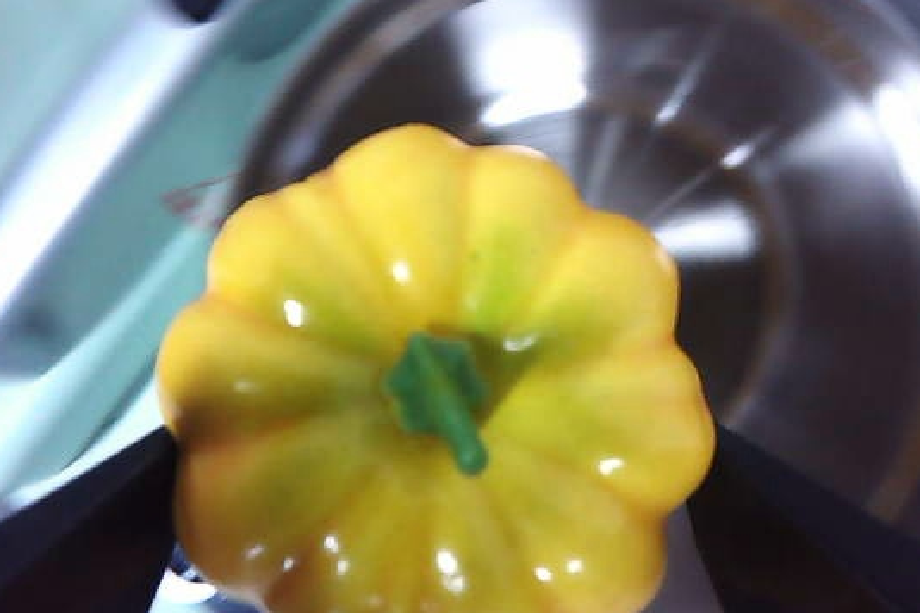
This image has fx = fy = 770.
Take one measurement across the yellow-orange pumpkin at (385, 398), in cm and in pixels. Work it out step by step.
Real size: about 6.6 cm
Edges: (162, 398), (702, 398)
Apparent size = 702 - 162 = 540 px
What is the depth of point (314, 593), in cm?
8.6
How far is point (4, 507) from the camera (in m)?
0.322
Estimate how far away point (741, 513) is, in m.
0.100
